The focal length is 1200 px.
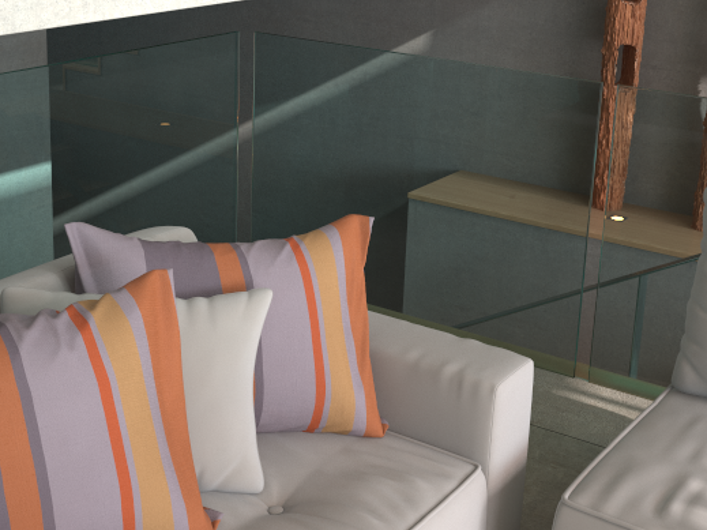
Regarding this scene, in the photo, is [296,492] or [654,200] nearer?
[296,492]

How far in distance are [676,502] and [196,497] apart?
0.96 m

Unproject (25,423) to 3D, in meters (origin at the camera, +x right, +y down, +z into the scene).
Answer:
(-0.55, 0.26, 2.04)

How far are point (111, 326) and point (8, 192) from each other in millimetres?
1530

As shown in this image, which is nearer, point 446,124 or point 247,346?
point 247,346

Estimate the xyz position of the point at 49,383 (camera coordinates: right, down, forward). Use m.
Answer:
(-0.52, 0.20, 2.07)

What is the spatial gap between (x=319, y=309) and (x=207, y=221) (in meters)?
1.88

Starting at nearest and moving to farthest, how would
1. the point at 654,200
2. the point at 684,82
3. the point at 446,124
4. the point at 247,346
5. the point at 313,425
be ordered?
1. the point at 247,346
2. the point at 313,425
3. the point at 654,200
4. the point at 446,124
5. the point at 684,82

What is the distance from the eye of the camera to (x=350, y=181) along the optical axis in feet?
14.0

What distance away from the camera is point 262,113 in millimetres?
4390

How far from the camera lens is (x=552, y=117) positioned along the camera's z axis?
12.4 ft

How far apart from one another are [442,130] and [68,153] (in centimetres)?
122

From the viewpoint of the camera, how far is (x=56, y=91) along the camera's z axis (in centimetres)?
362

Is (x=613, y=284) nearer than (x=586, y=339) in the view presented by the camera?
Yes

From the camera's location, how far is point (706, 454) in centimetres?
267

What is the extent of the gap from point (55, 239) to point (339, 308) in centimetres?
146

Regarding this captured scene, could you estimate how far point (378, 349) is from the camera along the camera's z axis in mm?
2722

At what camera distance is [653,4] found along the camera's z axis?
5.55 meters

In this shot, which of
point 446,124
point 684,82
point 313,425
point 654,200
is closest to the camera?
point 313,425

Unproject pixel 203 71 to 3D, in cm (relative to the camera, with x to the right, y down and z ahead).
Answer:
(-53, -68, 419)

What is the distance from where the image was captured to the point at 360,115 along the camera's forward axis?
13.6 ft

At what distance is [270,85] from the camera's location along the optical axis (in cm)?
434

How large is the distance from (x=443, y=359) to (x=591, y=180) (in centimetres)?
130
